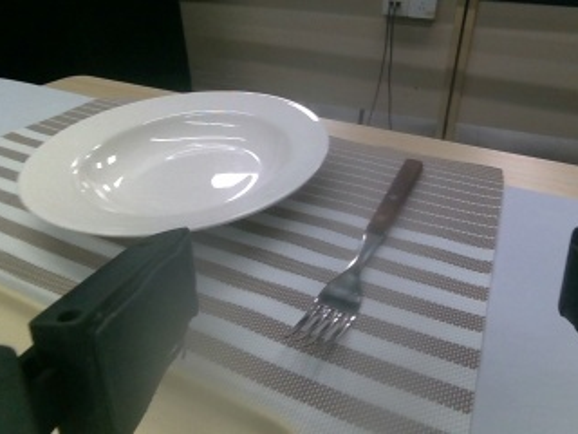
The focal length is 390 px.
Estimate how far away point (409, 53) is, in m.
1.312
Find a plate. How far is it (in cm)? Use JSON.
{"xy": [181, 160], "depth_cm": 32.6}
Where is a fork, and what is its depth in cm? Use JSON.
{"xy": [331, 315], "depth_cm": 20.7}
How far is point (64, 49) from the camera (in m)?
0.855
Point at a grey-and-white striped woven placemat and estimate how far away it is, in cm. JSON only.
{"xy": [387, 384], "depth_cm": 17.7}
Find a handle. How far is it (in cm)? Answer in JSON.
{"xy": [409, 176], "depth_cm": 30.2}
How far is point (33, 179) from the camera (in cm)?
25.0
